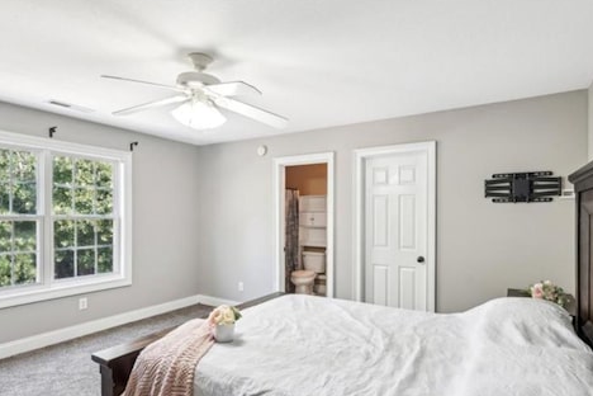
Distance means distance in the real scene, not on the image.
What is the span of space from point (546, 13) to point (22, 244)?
475 cm

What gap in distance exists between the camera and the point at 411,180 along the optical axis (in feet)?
13.1

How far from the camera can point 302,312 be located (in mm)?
2421

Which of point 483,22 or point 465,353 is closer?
point 465,353

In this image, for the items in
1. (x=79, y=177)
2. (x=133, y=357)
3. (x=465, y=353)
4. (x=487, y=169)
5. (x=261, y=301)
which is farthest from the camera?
(x=79, y=177)

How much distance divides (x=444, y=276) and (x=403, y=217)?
751 millimetres

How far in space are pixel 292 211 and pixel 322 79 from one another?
296cm

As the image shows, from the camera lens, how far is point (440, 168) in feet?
12.3

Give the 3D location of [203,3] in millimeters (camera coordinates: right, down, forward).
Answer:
(-475, -993, 1933)

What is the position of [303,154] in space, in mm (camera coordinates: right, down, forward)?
(96, -550, 4670)

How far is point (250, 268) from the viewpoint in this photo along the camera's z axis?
5090 millimetres

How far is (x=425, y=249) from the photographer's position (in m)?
3.80

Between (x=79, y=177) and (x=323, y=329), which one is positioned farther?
(x=79, y=177)

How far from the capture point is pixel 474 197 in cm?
356

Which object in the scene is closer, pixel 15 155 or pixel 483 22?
pixel 483 22

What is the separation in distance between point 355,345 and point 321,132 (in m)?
3.14

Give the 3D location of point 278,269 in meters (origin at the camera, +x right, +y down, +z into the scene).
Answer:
(-0.24, 0.97, 4.82)

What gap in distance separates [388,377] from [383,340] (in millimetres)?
446

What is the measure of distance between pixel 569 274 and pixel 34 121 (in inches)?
211

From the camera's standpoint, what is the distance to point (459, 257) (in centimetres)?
360

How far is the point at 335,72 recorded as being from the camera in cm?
283

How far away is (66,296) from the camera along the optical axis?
3976mm

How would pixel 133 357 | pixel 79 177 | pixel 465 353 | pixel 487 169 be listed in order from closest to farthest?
1. pixel 465 353
2. pixel 133 357
3. pixel 487 169
4. pixel 79 177
